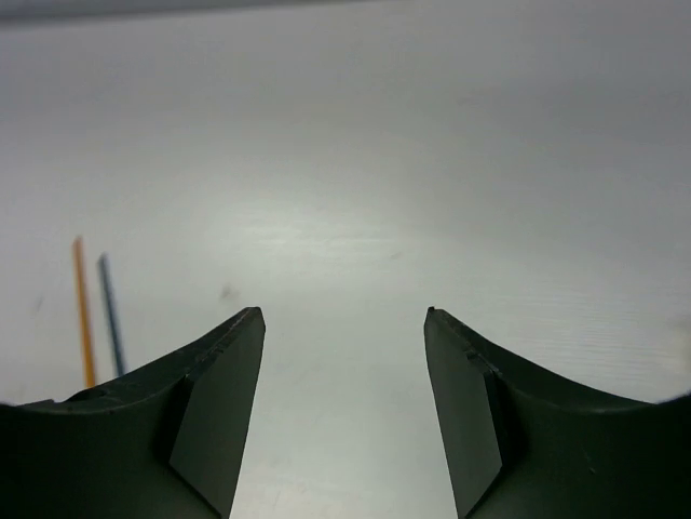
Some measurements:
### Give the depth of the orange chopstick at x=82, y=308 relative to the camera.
The depth is 37.9 centimetres.

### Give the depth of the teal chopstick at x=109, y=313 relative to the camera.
The depth is 37.2 centimetres.

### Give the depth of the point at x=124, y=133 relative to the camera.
The depth is 39.3 centimetres.

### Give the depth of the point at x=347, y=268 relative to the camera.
The depth is 33.1 centimetres.

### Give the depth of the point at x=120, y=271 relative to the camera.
The depth is 37.4 centimetres.

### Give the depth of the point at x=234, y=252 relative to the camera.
The depth is 35.3 centimetres.

